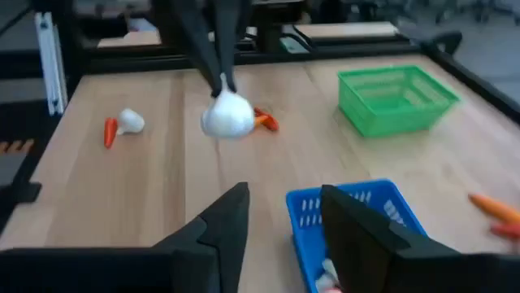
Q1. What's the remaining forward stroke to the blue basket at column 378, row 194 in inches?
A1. approximately 5.6 in

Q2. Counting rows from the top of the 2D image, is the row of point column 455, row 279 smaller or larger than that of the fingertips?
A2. larger

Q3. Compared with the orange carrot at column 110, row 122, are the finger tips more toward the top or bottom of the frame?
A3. bottom

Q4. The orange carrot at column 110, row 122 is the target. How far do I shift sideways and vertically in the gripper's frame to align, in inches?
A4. left 8.9 in, down 1.6 in

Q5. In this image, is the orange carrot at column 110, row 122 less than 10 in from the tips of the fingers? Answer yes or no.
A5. no

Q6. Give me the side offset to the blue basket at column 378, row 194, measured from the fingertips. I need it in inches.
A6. right 4.3 in

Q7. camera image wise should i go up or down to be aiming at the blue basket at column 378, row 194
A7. down

